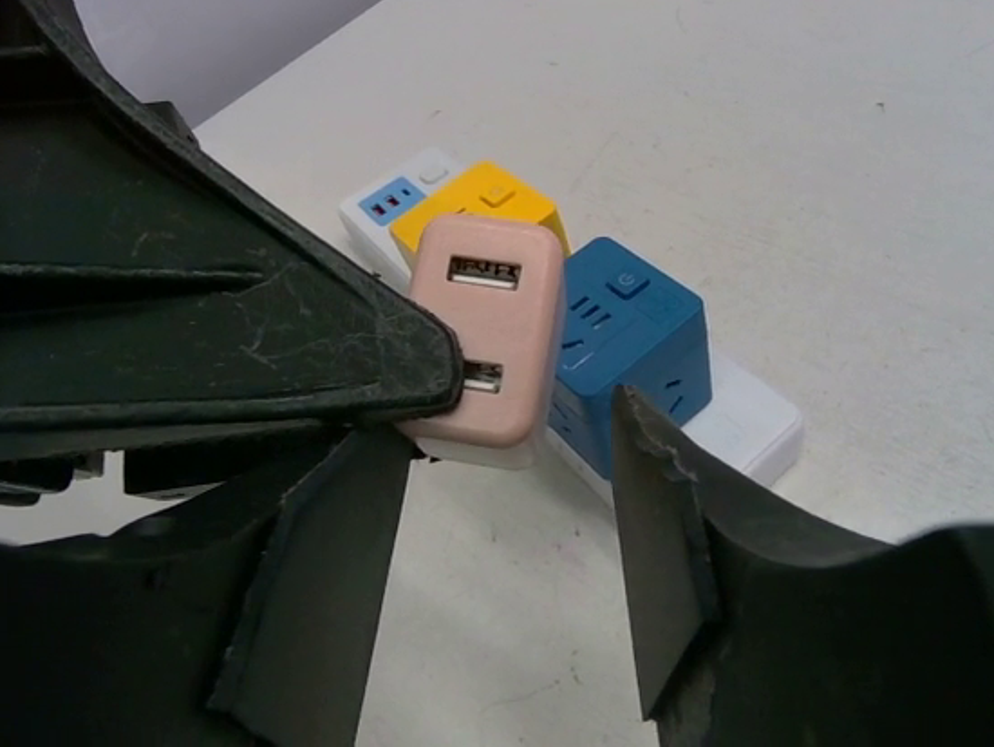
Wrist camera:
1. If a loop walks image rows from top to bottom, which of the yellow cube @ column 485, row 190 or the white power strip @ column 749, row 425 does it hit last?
The white power strip
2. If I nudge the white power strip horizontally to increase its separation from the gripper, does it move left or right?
Right
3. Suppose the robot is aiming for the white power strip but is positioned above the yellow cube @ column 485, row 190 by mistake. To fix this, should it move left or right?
Right
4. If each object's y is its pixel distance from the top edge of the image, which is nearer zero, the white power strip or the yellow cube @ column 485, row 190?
The yellow cube
